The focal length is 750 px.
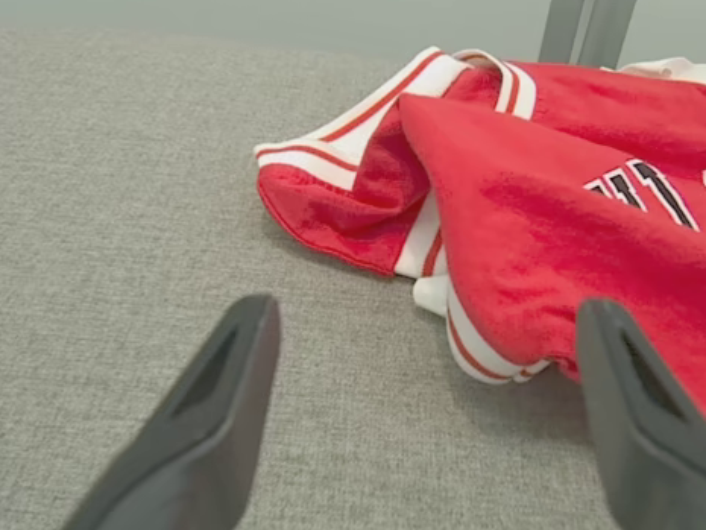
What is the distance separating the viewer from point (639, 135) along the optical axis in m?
0.308

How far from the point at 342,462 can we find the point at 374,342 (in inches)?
1.78

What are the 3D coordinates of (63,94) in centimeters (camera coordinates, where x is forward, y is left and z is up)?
(34.9, 13.2, 7.8)

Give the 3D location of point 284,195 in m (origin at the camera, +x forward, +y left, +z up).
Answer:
(0.253, 0.023, 0.024)

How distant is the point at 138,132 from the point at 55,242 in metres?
0.080

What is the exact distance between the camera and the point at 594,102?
32.1 centimetres

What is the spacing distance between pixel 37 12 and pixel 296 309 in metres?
0.645

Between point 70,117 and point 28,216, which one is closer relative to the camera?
point 28,216

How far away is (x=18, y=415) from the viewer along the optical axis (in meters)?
0.202

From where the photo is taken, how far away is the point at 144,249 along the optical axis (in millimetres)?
258

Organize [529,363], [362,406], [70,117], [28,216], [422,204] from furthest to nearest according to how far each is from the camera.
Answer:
[70,117] > [28,216] > [422,204] > [362,406] > [529,363]

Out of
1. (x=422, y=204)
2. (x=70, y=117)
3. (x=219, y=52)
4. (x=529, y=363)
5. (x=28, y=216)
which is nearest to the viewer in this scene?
(x=529, y=363)

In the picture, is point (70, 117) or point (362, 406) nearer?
point (362, 406)

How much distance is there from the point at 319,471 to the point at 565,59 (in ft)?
2.105

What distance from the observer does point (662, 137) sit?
12.08 inches

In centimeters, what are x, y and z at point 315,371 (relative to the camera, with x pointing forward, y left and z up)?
(21.8, 1.1, -3.1)

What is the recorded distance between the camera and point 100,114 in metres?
0.334

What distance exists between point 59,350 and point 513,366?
0.131 meters

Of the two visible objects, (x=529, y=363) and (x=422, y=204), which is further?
(x=422, y=204)

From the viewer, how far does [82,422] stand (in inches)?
7.93

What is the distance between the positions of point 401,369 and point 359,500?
1.80 inches

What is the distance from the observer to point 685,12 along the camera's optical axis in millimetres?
684

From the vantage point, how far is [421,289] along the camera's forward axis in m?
0.237
